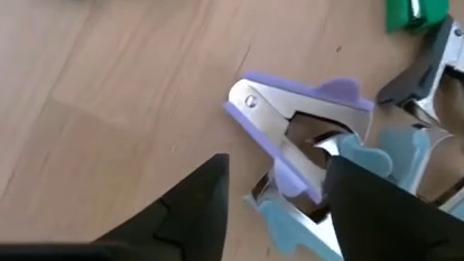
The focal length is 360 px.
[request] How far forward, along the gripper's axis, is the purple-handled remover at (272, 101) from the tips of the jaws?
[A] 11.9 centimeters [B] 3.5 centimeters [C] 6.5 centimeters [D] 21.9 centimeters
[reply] B
